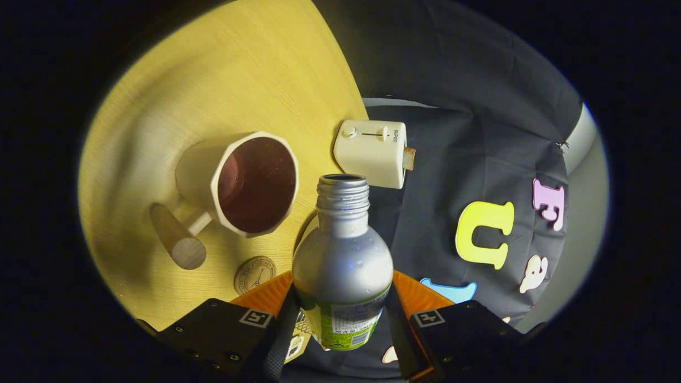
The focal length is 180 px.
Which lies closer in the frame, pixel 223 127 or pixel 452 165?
pixel 223 127

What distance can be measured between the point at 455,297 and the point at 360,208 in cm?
77.5

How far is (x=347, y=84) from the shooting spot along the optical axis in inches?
18.53

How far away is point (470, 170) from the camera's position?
66.7cm

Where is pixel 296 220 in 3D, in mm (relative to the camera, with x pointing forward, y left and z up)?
(344, 86, -65)

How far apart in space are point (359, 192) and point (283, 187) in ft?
0.258

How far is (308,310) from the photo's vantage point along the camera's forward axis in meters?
0.098

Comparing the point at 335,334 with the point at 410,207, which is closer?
the point at 335,334

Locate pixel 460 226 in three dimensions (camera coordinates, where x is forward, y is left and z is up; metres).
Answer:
(0.604, -0.482, -0.154)

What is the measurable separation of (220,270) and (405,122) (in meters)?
0.981

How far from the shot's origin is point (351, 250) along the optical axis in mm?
89

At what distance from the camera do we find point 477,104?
622mm

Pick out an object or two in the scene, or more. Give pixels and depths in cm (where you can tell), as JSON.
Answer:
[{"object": "silver bottle", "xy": [341, 259], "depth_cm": 8.6}, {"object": "toaster", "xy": [370, 152], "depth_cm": 38.4}, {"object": "cup", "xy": [246, 184]}, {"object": "coaster", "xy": [254, 273], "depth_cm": 24.1}]

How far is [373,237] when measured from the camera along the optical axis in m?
0.100

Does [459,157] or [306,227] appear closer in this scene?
[306,227]

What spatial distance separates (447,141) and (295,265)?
2.967 ft

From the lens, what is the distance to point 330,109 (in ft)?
1.333

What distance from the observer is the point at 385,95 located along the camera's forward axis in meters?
0.815
